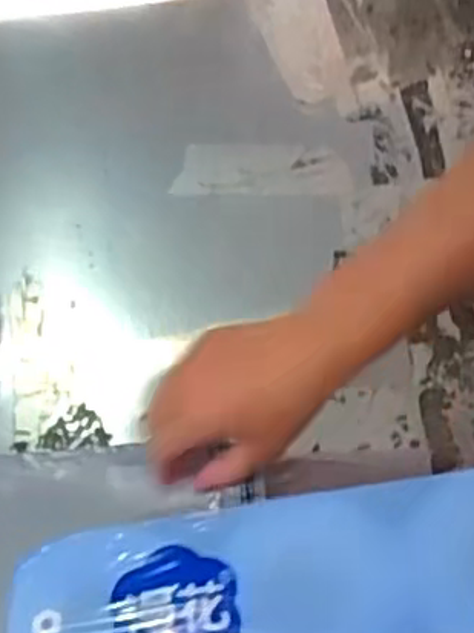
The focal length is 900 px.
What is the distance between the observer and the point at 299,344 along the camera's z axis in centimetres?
46.9

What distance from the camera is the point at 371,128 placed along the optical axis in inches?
27.78

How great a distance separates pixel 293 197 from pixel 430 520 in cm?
31.7

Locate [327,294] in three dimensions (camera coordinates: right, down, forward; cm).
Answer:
(4.8, -1.1, 47.2)

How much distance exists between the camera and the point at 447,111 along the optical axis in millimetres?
705

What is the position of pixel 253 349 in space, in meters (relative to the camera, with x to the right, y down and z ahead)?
(0.010, 0.018, 0.487)

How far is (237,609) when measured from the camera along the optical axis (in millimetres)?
441

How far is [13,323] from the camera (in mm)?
674

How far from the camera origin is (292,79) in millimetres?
735

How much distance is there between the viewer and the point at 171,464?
1.655 ft

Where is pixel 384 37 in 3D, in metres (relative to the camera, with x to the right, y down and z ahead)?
(0.122, -0.226, 0.744)

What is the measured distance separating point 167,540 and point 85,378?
217 mm

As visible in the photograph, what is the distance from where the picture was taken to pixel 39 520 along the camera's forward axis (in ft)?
1.911

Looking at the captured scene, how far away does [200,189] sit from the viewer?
709 millimetres
